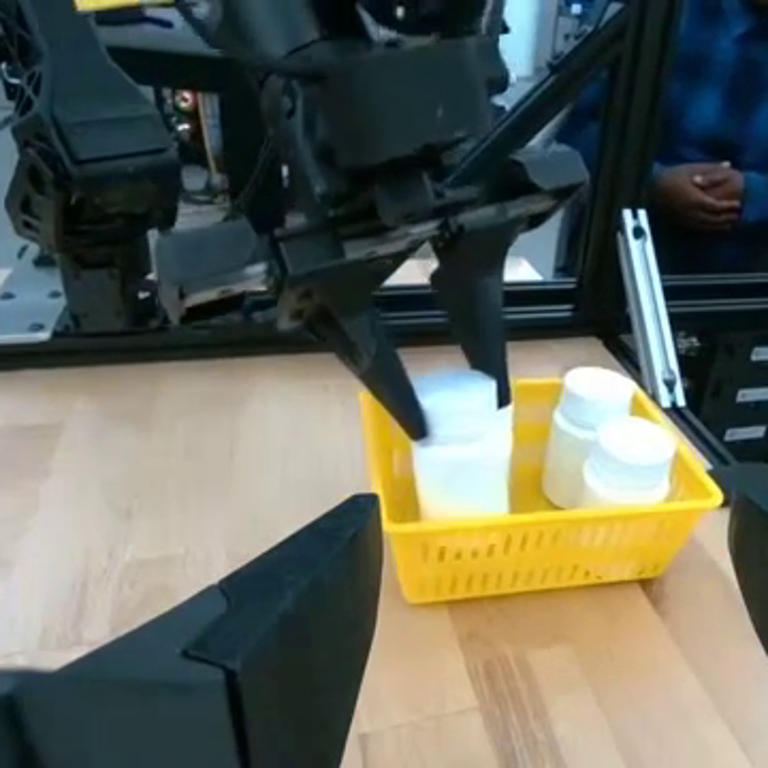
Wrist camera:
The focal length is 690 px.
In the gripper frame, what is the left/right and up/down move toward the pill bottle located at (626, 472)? 5.1 centimeters right, 8.4 centimeters down
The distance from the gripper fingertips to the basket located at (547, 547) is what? 20.1 centimeters
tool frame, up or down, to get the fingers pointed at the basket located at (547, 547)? down
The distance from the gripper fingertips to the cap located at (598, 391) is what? 24.8 centimeters
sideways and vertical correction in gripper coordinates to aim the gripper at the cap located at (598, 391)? 4.5 centimeters right, 6.5 centimeters down
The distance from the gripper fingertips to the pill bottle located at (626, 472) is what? 20.6 centimeters
